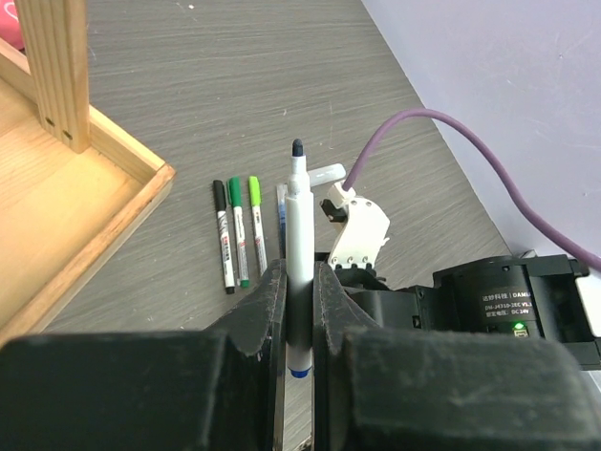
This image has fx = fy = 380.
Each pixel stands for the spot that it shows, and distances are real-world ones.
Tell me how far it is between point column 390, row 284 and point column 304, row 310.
About 0.443 metres apart.
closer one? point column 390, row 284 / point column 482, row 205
The closer one is point column 390, row 284.
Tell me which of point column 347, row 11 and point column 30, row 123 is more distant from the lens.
That's point column 347, row 11.
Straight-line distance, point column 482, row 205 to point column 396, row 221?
It's about 0.243 metres.
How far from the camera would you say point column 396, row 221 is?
Roughly 0.595 metres from the viewpoint.
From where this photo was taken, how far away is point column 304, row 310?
Roughly 0.124 metres.
